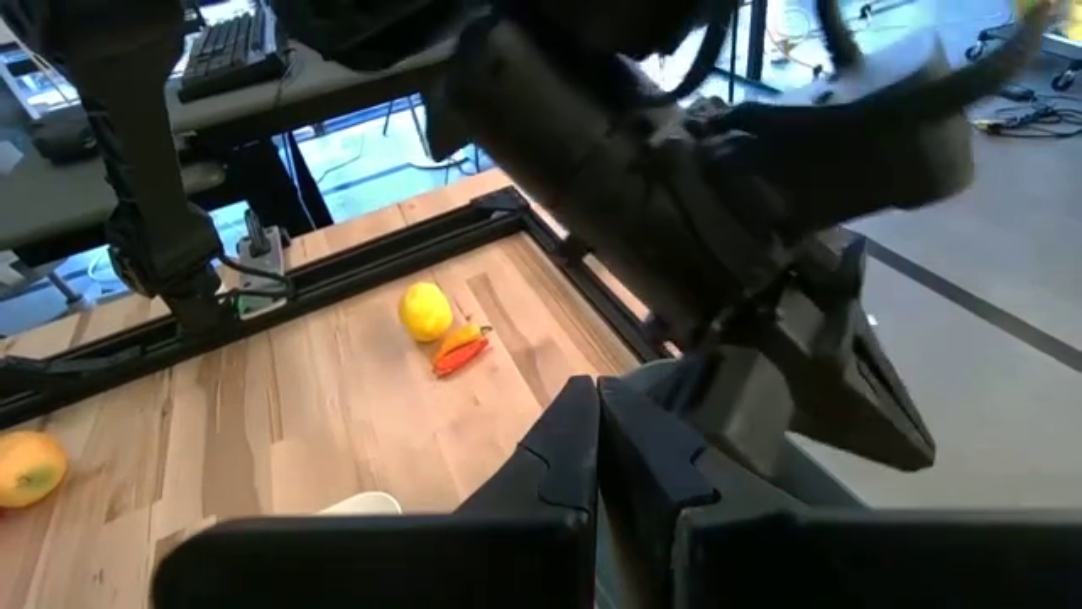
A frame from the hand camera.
A string stretched from the fruit near (31, 454) to the lemon near (426, 315) would measure 33.6 centimeters.
The distance between the lens and the lemon near (426, 315) is 52.4 centimeters.
Width-wise, the lemon near (426, 315) comes in at 4.5 centimeters.
